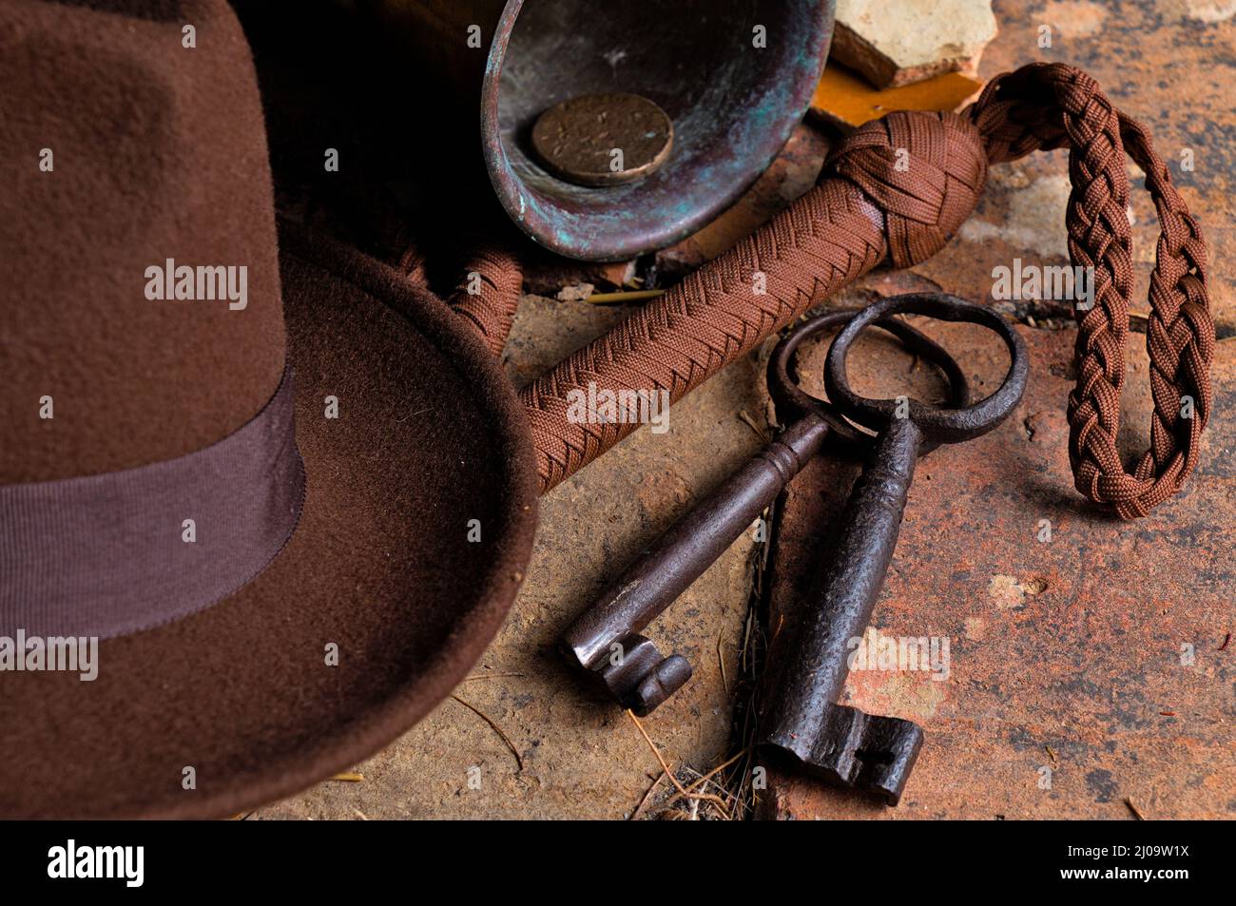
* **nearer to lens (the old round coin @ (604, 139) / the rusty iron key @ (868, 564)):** rusty iron key
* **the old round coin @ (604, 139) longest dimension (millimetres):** 39
